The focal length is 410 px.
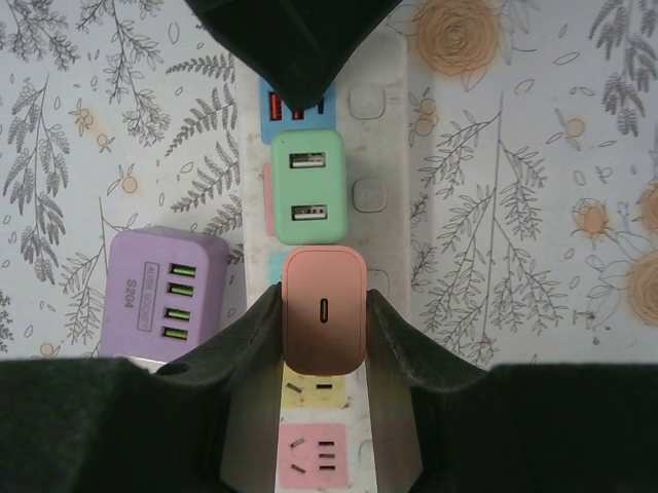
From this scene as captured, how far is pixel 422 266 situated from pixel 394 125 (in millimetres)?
77

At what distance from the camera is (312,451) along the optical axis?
7.75 inches

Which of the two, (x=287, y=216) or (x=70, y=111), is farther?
(x=70, y=111)

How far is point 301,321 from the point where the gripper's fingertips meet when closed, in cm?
2.2

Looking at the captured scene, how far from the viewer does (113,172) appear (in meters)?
0.218

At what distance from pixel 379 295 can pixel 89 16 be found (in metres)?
0.214

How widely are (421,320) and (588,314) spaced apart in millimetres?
90

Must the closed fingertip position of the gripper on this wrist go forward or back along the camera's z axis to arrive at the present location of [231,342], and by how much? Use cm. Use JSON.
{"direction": "back", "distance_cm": 5.8}

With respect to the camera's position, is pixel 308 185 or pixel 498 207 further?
pixel 498 207

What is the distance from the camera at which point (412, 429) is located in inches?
2.10

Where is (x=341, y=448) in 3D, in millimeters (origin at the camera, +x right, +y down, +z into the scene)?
(5, 99, 196)

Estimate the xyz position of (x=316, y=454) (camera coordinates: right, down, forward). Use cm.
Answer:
(-0.7, 10.3, 19.7)

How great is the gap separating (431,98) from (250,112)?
93 millimetres

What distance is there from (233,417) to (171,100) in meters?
0.197

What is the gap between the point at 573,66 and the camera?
20.4 cm

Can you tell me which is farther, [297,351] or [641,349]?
[641,349]

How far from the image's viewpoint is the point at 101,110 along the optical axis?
0.707ft

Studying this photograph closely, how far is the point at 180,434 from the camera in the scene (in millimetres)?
47

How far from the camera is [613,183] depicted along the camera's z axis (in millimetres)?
209

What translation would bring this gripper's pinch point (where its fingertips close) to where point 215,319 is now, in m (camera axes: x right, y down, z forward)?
(-0.059, 0.020, 0.062)

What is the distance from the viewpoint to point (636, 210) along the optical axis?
209 millimetres

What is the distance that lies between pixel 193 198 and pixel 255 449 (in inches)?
6.60

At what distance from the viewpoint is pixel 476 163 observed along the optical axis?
21.0 centimetres

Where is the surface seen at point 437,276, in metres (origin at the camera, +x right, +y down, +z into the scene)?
(0.057, 0.017, 0.217)

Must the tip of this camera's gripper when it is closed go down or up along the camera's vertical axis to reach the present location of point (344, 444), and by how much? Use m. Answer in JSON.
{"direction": "down", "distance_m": 0.078}
